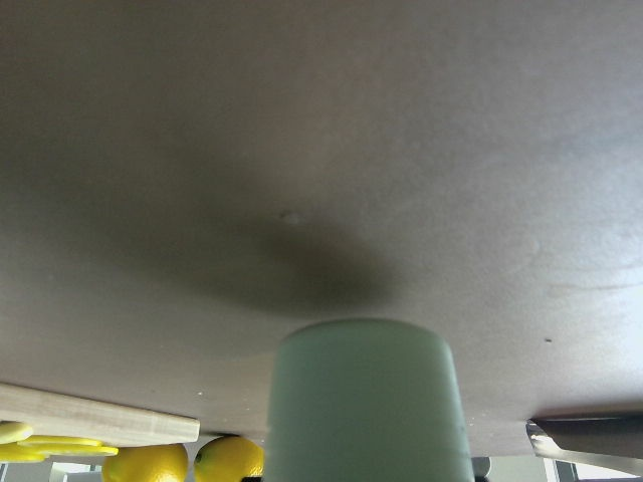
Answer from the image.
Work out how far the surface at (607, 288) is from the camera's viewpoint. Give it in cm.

Approx. 14.7 cm.

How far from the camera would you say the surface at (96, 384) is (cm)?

Approx. 26.3 cm.

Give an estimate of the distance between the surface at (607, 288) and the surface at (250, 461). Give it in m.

Approx. 0.412 m.

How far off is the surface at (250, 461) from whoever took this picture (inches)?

Approx. 18.3 in.

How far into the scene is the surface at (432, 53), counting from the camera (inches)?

Approx. 2.7 in.

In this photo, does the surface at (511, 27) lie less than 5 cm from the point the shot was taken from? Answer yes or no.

No.

